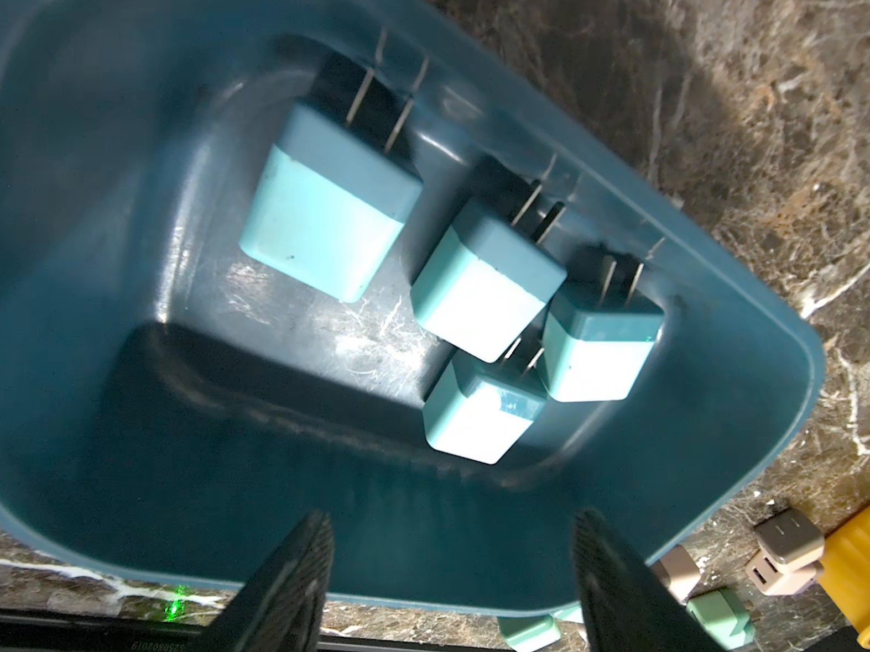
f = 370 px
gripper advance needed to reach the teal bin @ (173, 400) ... 5.5 cm
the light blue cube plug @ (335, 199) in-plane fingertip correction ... left: 3.2 cm and up: 6.8 cm
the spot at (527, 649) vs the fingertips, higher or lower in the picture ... lower
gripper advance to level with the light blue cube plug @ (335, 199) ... 4.6 cm
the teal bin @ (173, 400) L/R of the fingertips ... left
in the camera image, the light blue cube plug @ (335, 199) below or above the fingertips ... above
